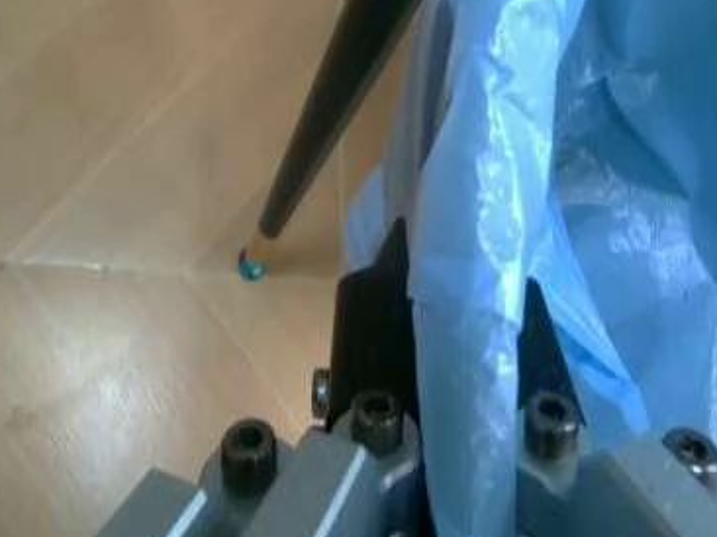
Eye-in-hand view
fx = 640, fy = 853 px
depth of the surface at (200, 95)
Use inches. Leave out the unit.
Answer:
33.4
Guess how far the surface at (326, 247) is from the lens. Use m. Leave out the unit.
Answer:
0.862
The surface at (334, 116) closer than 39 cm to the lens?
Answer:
No
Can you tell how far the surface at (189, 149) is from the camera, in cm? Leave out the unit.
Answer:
83.0
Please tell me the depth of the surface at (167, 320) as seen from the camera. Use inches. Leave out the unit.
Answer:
30.9
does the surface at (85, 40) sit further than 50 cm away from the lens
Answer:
Yes
